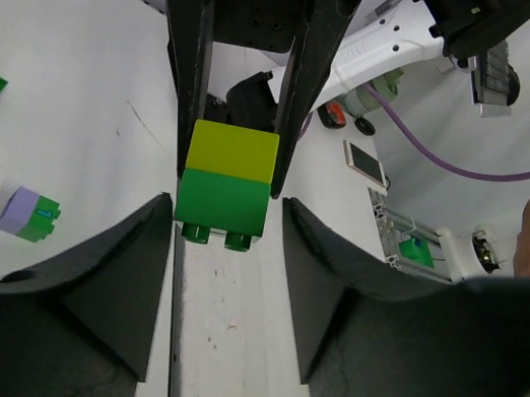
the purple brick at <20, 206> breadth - 2.3 centimeters.
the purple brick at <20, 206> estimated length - 4.3 centimeters.
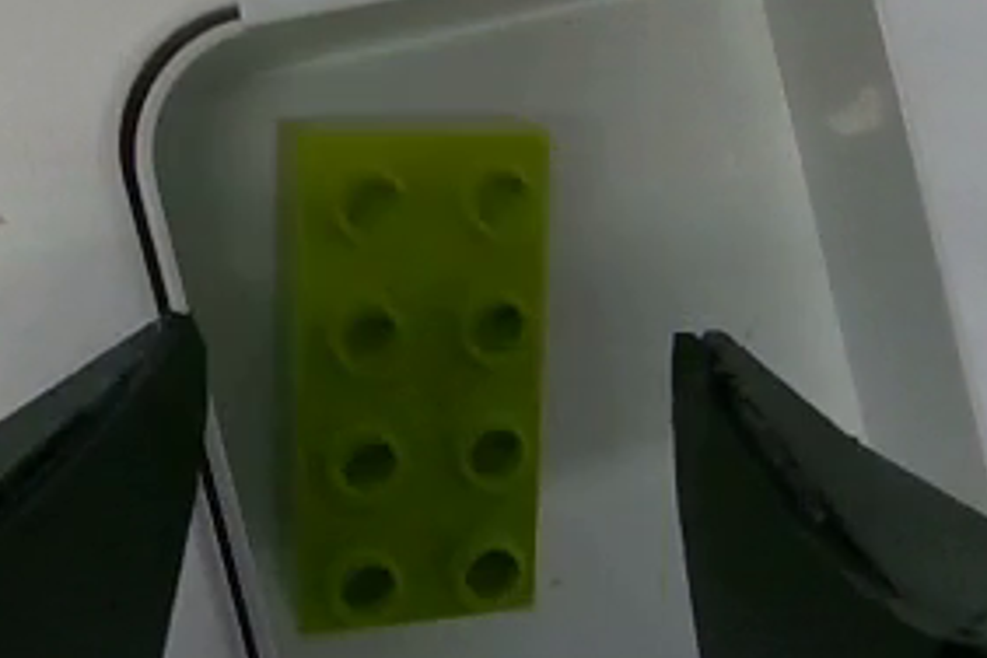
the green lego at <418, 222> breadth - 3.4 centimeters.
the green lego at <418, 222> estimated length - 6.5 centimeters.
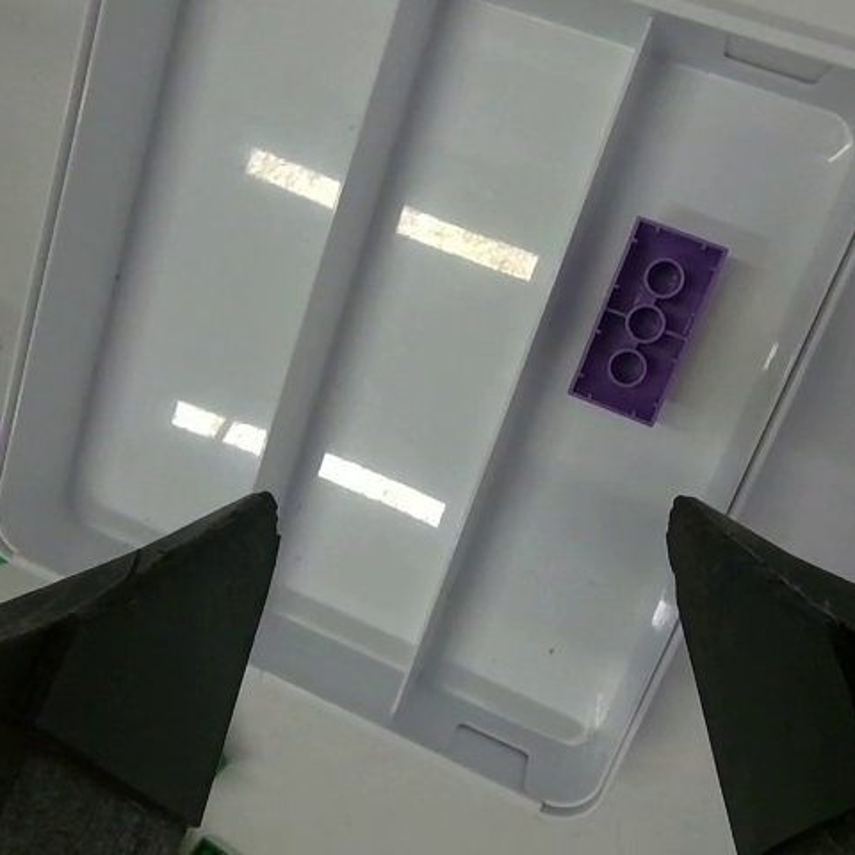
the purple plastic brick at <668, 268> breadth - 3.3 centimeters.
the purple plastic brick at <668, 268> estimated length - 6.3 centimeters.
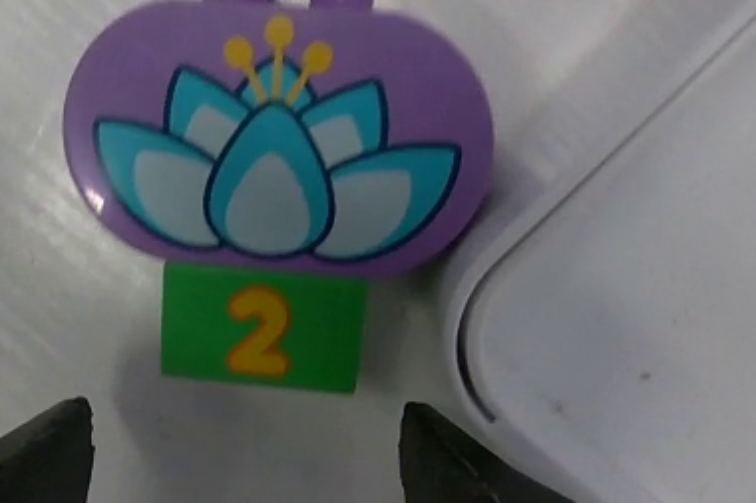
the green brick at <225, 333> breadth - 1.8 centimeters.
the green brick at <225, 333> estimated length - 3.1 centimeters.
